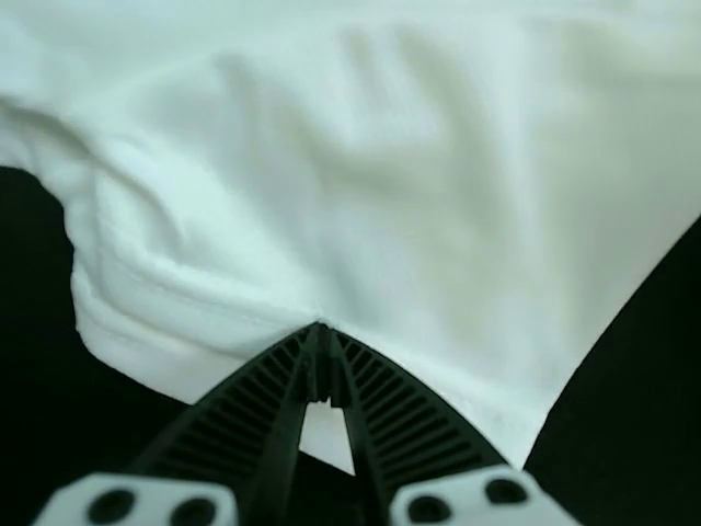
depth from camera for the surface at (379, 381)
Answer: Roughly 12 cm
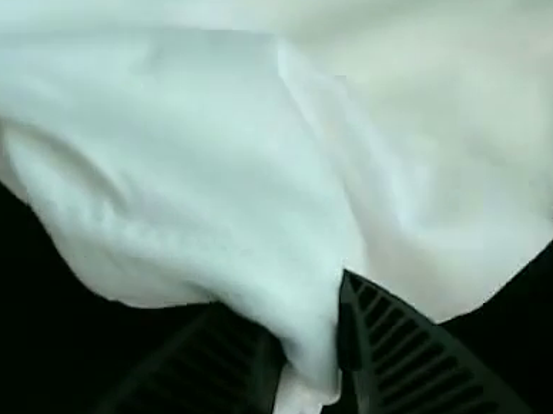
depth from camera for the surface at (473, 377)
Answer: Roughly 9 cm
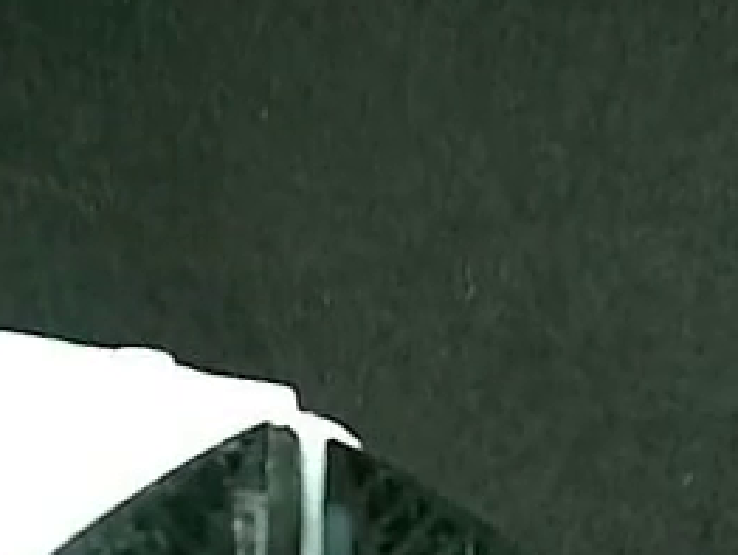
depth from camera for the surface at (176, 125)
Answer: Roughly 20 cm
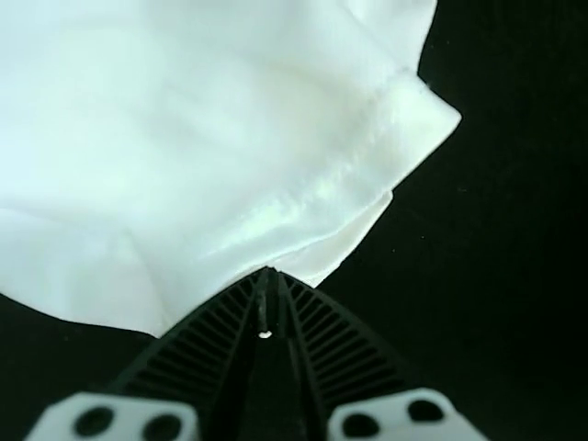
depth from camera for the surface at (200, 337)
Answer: Roughly 10 cm
